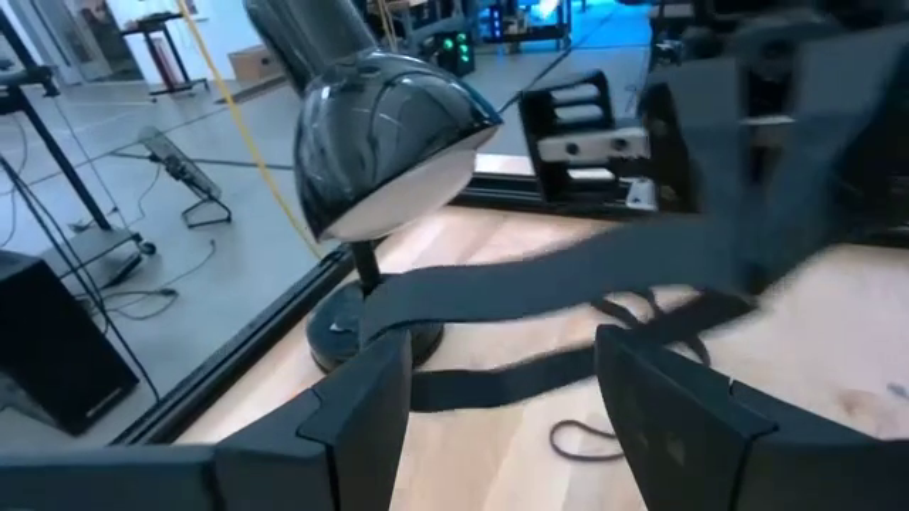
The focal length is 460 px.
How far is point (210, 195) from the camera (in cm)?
278.3
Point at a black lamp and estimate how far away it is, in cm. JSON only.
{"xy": [395, 127], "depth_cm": 23.9}
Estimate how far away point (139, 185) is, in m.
3.453
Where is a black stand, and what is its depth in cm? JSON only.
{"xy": [333, 328], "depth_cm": 41.5}
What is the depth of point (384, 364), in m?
0.084
